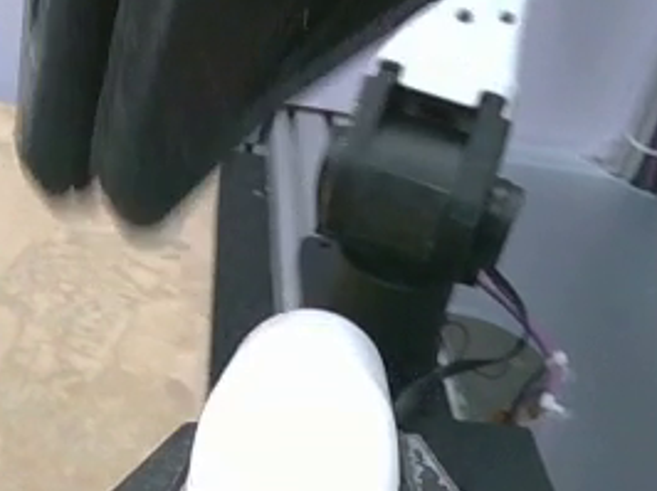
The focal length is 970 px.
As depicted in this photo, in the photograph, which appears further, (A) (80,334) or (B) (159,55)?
(A) (80,334)

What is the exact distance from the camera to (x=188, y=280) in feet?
1.776

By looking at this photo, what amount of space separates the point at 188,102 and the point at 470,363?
0.393 metres

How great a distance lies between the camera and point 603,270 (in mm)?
633

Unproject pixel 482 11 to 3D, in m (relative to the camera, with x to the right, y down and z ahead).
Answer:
(0.066, -0.099, 0.413)

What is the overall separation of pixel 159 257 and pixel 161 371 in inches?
3.89

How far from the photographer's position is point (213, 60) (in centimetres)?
12.7

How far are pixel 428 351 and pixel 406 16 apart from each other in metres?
0.337

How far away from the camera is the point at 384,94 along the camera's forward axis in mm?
417

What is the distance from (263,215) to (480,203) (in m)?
0.251

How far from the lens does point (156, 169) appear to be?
0.126m

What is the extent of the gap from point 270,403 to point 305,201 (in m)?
0.526

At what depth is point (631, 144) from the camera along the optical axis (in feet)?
2.478

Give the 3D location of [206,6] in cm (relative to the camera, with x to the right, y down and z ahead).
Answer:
(-1.5, -3.0, 12.2)

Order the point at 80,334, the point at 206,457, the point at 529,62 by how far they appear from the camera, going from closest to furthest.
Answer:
1. the point at 206,457
2. the point at 80,334
3. the point at 529,62

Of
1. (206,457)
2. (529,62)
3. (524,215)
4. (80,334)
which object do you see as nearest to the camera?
(206,457)

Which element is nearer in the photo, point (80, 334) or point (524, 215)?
point (80, 334)

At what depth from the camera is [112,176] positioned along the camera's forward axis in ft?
0.409

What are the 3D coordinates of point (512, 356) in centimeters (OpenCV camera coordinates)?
(10.1, 6.1, 52.2)

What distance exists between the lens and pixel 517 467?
1.484 feet

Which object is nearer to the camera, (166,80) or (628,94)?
(166,80)

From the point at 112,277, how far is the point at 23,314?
0.058 m

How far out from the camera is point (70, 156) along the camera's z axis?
0.130 m
